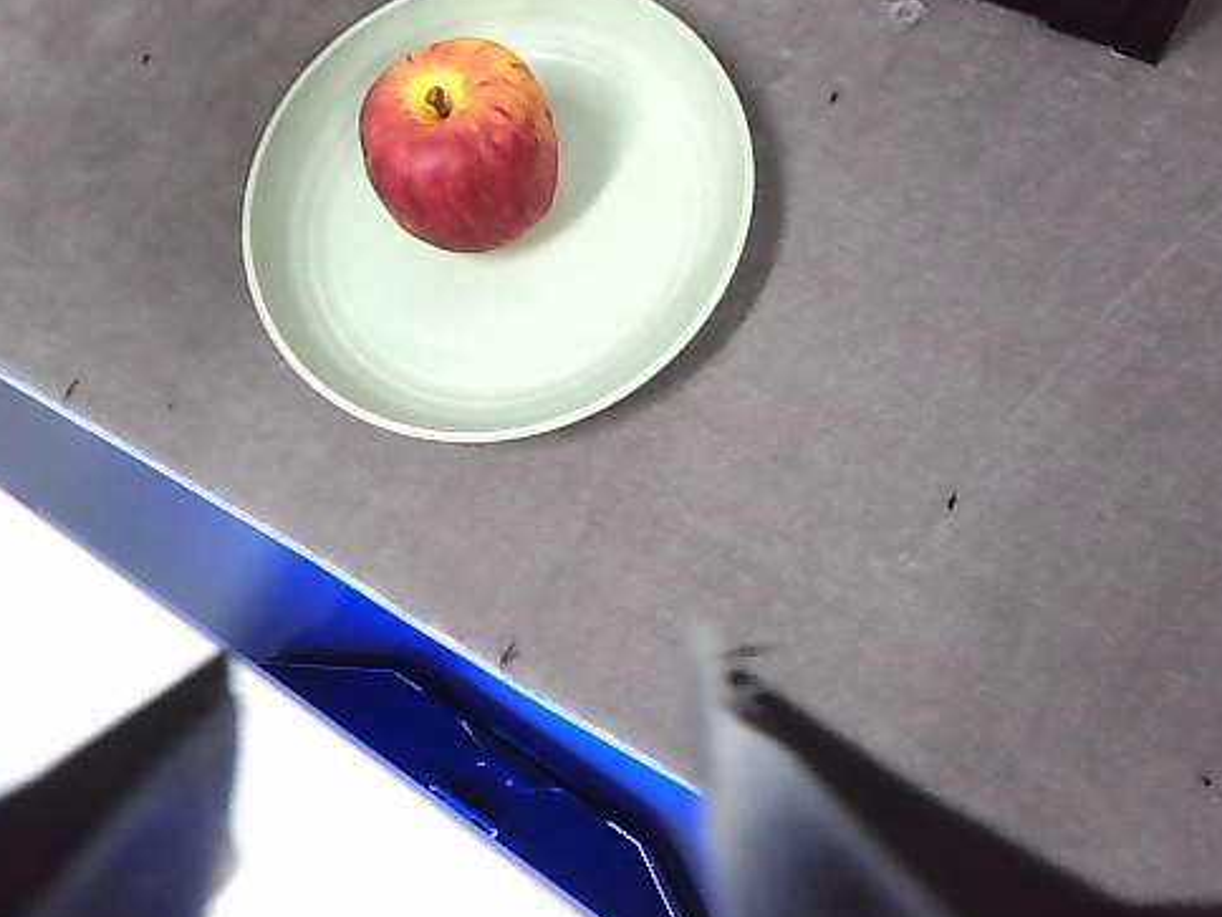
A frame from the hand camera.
Input: Looking at the apple at (x=463, y=142), how wide is it? Report lengths in cm.
Output: 6.9 cm.
